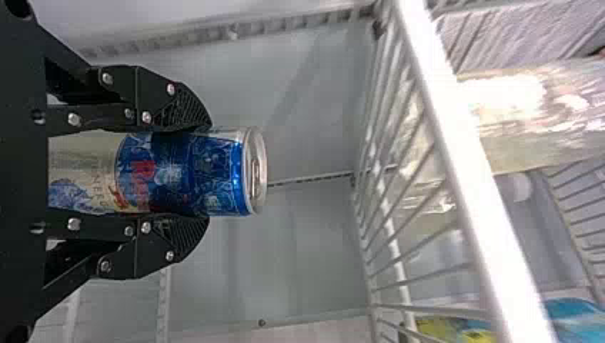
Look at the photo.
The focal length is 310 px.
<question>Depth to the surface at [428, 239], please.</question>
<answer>0.159 m.</answer>
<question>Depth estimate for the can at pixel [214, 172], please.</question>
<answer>0.146 m.</answer>
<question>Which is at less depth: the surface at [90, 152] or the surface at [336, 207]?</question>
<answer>The surface at [90, 152].</answer>
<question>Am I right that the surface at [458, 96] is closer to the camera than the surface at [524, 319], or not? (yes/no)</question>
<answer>No.</answer>
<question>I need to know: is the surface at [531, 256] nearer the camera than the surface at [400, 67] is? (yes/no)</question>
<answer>No.</answer>
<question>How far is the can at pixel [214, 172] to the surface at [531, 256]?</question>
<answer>0.472 m.</answer>
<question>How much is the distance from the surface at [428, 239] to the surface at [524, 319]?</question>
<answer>0.069 m.</answer>
